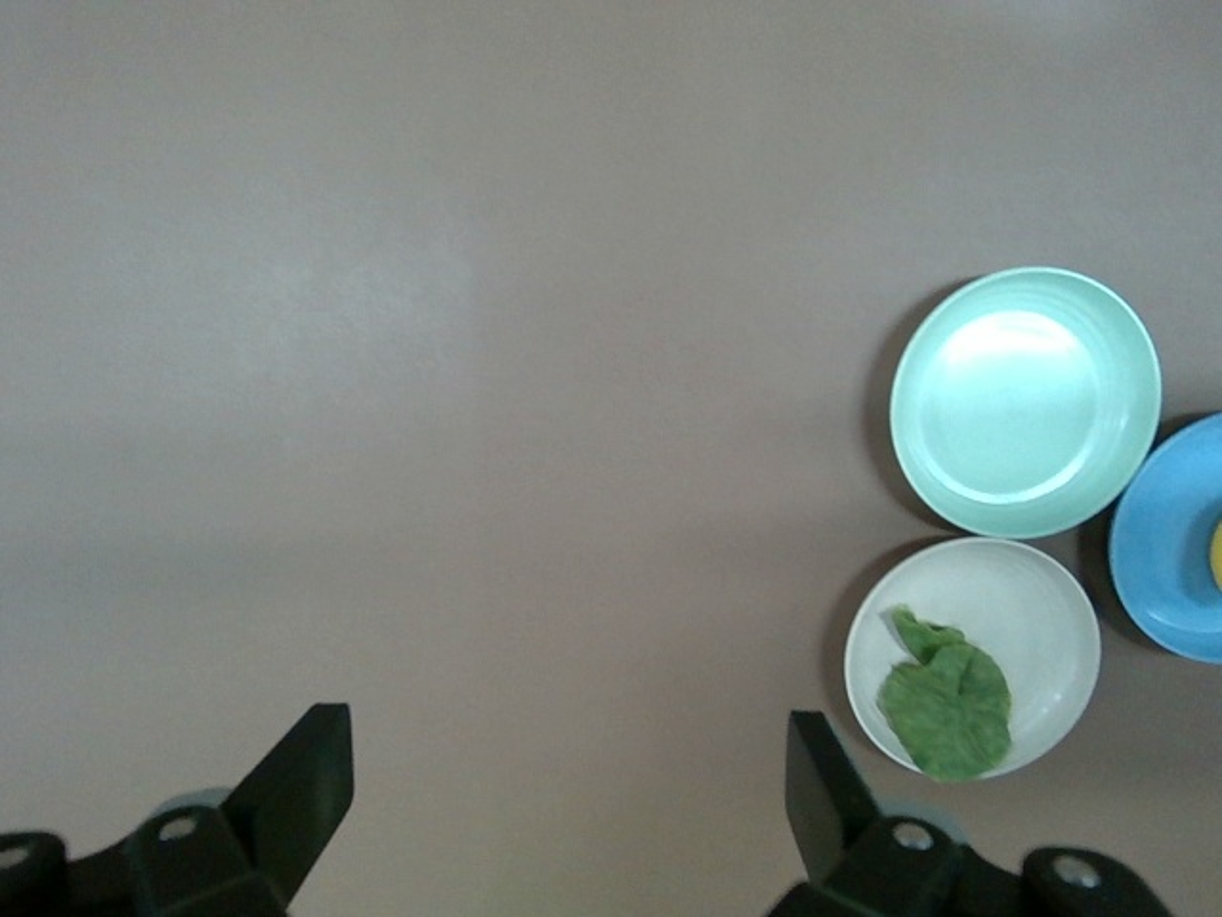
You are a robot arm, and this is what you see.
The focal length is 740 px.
### For a 0.4 m opening, is the mint-green plate at pixel (1028, 383) narrow enough?
yes

### For the log: distance between the mint-green plate at pixel (1028, 383) and the blue plate at pixel (1169, 514) in metres?
Roughly 0.154 m.

### Give me the depth of the mint-green plate at pixel (1028, 383). In metres, please.
0.553 m, roughly.

### What distance is the blue plate at pixel (1169, 514) from the camera at in metres?
0.566 m, roughly.

